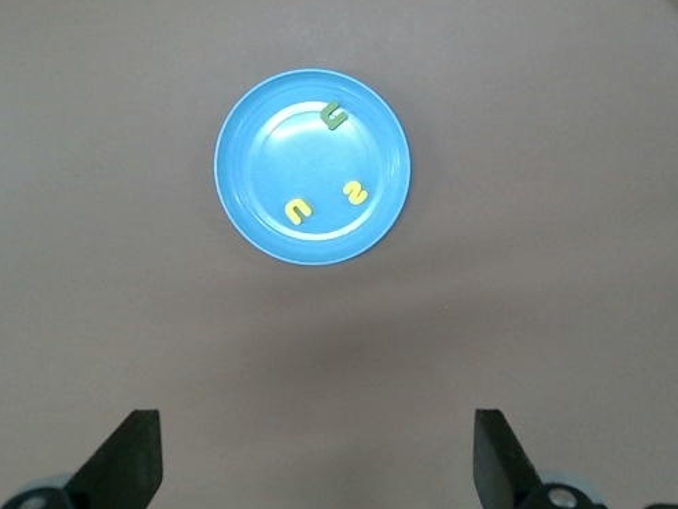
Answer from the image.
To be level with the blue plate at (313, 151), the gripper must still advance 396mm.
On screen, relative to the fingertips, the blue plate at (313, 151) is higher.
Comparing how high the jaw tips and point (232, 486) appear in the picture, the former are higher.
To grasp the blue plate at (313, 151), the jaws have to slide left.
